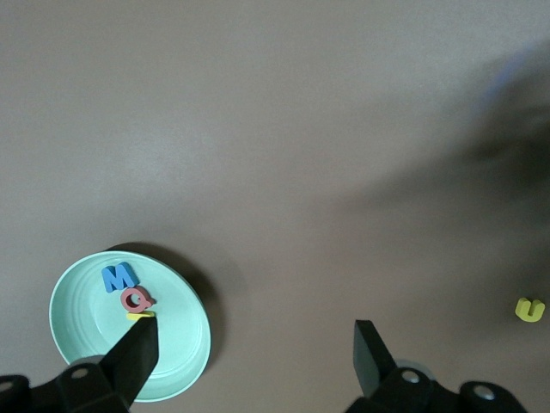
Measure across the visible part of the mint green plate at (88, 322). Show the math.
Real size ≈ 19.7 cm
Edge pixels: (58, 281), (206, 363)
Apparent size = √((206 − 58)² + (363 − 281)²) = 169 px
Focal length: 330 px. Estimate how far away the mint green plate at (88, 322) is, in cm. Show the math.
Distance from the camera = focal length × real size / apparent size = 330 × 19.7 / 169 = 38.5 cm
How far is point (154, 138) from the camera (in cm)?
36.0
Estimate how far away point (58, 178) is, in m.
0.382
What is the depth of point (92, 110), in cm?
36.0
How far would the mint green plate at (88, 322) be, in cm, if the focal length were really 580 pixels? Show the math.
Distance from the camera = focal length × real size / apparent size = 580 × 19.7 / 169 = 67.6 cm
